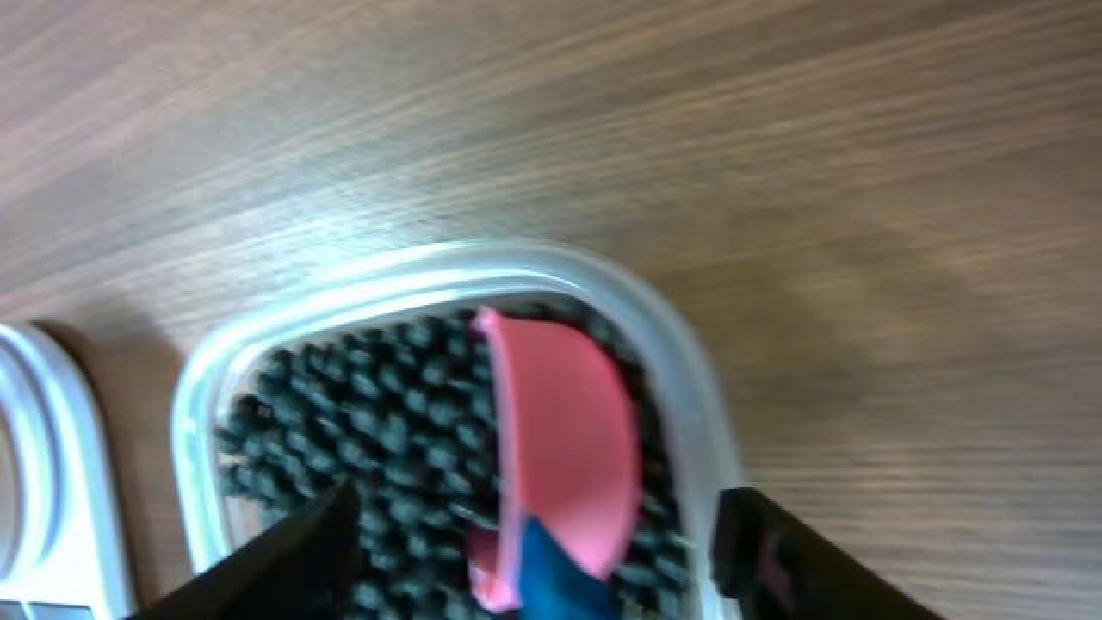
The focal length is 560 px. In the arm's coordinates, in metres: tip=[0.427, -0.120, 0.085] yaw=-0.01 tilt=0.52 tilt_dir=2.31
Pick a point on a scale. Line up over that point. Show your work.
Scale: at (62, 553)
Going straight down, the gripper lands at: (653, 400)
Gap right in the picture ≈ -0.309 m
Gap up in the picture ≈ -0.108 m
Picture right, in the arm's axes = (cos(yaw), sin(yaw)) = (cos(-0.01), sin(-0.01)) = (1.000, -0.010)
Picture up, in the arm's axes = (-sin(yaw), cos(yaw)) = (0.010, 1.000)
Move = gap right · picture right + gap up · picture up = -0.309 · (1.000, -0.010) + (-0.108) · (0.010, 1.000) = (-0.310, -0.105) m
Goal = tip + move = (0.427, -0.120) + (-0.310, -0.105) = (0.117, -0.225) m
Length of the move = √((-0.310)² + (-0.105)²) = 0.327 m
Lined up to begin with (within 0.02 m)? 0.327 ≥ 0.02, so no
